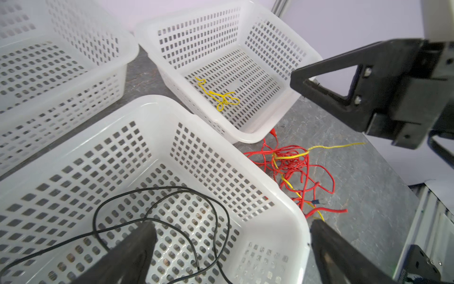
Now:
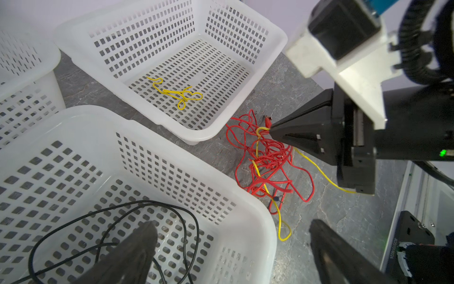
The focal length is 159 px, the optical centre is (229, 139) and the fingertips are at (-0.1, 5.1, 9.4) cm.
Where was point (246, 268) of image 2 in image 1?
[279, 263]
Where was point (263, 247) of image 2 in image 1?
[297, 246]
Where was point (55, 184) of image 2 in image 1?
[121, 158]
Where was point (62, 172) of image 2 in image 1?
[128, 149]
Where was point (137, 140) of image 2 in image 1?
[197, 132]
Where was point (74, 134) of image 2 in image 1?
[147, 117]
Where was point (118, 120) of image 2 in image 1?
[185, 113]
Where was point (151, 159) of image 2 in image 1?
[203, 151]
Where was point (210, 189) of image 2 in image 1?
[253, 187]
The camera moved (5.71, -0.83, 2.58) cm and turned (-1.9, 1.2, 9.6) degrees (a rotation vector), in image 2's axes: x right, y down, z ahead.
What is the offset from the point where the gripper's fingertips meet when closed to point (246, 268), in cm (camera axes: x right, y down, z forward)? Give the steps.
Match in image 1: (279, 263)
Lens distortion: small
With the camera's turn undone = (279, 263) rotated by (1.9, -1.2, -9.6) degrees = (293, 244)
Disparity in x = 293 - 246 = 47 px
Pixels from centre = 293 - 229 = 64 px
Depth = (focal length * move right - pixels from centre * move ahead) / disparity = (159 * 5.71 - 64 * 2.58) / 47 = (907.89 - 165.12) / 47 = 742.77 / 47 = 15.8 cm
Right of the camera ~ 1.6 cm
Down from the camera ~ 11.9 cm
Offset = (right, down, depth) - fingertips = (1.6, 11.9, 15.8) - (-0.1, 5.1, 9.4) = (1.7, 6.8, 6.4) cm
Between the fingers? no
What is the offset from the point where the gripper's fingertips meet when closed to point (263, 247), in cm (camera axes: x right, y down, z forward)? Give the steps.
Match in image 1: (297, 246)
Lens distortion: small
With the camera's turn undone = (297, 246) rotated by (1.9, -1.2, -9.6) degrees = (308, 225)
Disparity in x = 308 - 263 = 45 px
Pixels from centre = 308 - 229 = 79 px
Depth = (focal length * move right - pixels from centre * move ahead) / disparity = (159 * 5.71 - 79 * 2.58) / 45 = (907.89 - 203.82) / 45 = 704.07 / 45 = 15.6 cm
Right of the camera ~ 3.3 cm
Down from the camera ~ 9.9 cm
Offset = (right, down, depth) - fingertips = (3.3, 9.9, 15.6) - (-0.1, 5.1, 9.4) = (3.4, 4.8, 6.2) cm
Between the fingers? no
